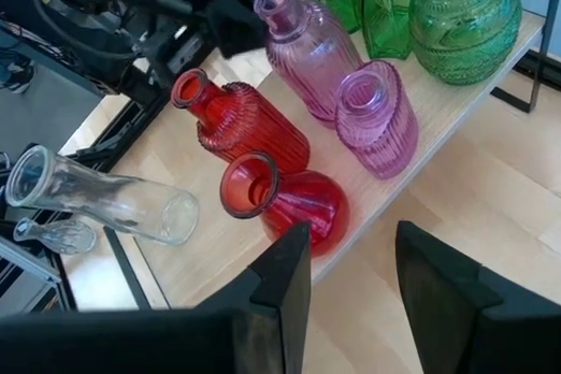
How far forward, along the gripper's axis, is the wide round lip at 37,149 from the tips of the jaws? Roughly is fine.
145 mm
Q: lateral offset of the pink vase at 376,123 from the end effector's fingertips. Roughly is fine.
right by 28 mm
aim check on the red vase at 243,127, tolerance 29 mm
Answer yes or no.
no
